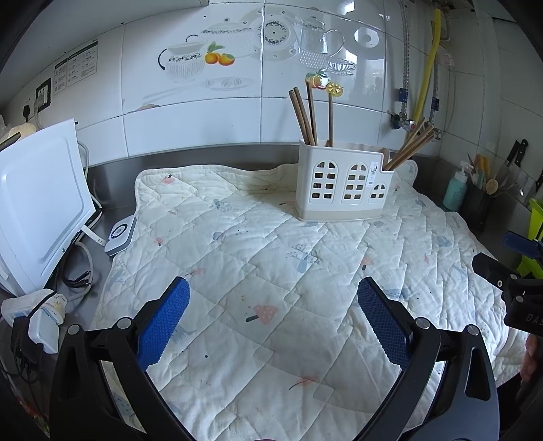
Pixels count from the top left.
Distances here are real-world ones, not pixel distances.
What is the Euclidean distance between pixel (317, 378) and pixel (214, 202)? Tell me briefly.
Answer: 14.9 inches or so.
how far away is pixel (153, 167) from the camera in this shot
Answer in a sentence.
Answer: Pixel (153, 167) sits about 16.4 inches away.
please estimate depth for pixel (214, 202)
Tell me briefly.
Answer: 17.2 inches.
